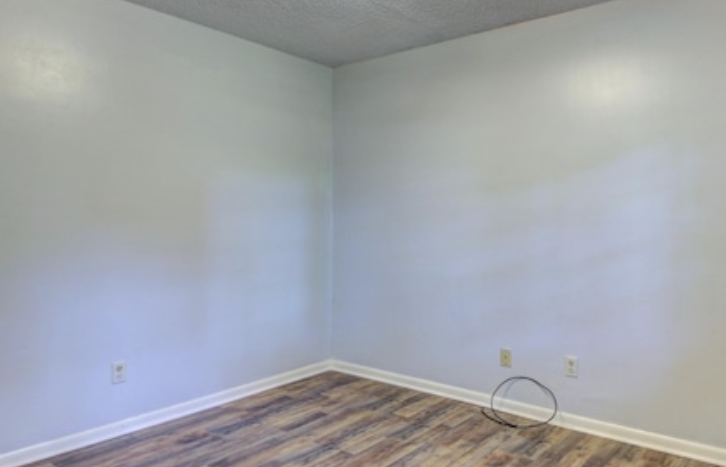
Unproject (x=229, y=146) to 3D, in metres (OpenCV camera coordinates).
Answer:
(-0.91, -0.61, 3.73)

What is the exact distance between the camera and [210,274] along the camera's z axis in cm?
365

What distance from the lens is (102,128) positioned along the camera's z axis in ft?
10.4

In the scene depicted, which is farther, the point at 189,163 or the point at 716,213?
the point at 189,163

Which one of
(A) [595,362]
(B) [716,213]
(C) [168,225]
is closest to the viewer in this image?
(B) [716,213]

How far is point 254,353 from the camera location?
3907mm

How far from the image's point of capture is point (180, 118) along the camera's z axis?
3476 millimetres

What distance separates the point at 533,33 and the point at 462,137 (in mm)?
817

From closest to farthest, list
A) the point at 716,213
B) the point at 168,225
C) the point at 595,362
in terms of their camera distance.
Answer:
the point at 716,213
the point at 595,362
the point at 168,225

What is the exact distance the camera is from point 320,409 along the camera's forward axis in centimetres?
350

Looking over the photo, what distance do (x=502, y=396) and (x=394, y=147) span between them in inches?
77.8

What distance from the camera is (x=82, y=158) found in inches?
121

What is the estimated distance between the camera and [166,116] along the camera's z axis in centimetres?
341

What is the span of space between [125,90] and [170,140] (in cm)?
37

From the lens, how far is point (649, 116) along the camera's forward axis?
8.84ft

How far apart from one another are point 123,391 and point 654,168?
3.31 metres

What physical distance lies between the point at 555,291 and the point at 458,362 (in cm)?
91

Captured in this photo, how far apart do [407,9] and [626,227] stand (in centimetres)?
184

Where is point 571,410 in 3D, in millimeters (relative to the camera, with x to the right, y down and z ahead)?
(1276, 1080, 3025)

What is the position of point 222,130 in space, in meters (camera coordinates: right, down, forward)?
(-0.94, -0.71, 3.68)

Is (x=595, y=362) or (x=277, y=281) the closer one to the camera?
(x=595, y=362)

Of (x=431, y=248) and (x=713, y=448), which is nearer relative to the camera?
(x=713, y=448)

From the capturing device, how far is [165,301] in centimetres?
343
